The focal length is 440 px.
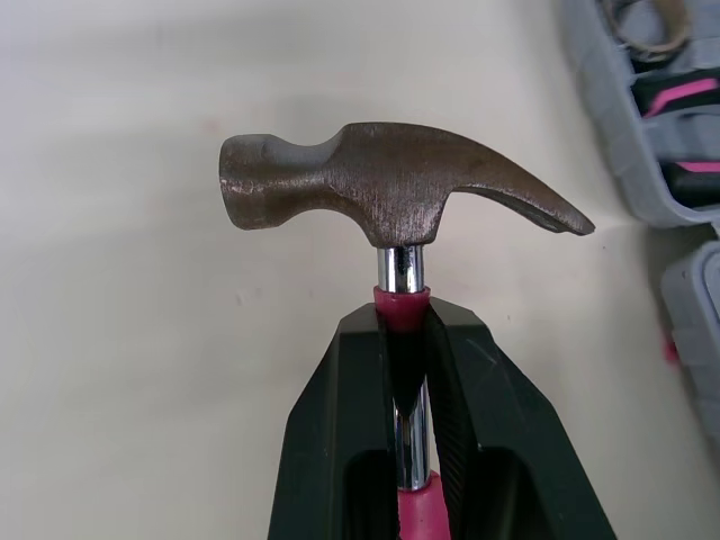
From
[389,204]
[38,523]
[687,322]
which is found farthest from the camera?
[687,322]

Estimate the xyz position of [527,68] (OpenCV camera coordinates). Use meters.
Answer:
(0.064, -0.081, 0.172)

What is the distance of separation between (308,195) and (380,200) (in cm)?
1.4

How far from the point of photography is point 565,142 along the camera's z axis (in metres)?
0.166

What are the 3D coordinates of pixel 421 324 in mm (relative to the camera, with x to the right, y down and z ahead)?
(12, 11, 92)

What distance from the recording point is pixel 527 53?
6.82 inches

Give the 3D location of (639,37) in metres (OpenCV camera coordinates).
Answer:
(0.107, -0.092, 0.169)

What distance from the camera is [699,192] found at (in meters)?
0.157

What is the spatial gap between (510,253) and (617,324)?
46 mm

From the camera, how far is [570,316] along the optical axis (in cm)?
15.5

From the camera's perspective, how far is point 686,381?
154 mm

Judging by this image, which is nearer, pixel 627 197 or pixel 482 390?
pixel 482 390

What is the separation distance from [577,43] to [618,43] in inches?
0.57

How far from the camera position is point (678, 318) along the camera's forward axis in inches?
6.11

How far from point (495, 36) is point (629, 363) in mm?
135

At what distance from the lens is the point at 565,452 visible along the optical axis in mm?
60

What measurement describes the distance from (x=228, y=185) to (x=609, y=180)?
14.5cm

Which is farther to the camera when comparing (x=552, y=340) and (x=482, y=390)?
(x=552, y=340)

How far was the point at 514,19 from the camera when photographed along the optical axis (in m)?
0.177

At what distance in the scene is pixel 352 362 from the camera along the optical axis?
72 millimetres

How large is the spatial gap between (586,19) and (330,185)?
15.6 cm

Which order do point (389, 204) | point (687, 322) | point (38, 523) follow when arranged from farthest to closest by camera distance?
point (687, 322) → point (38, 523) → point (389, 204)

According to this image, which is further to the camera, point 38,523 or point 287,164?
point 38,523
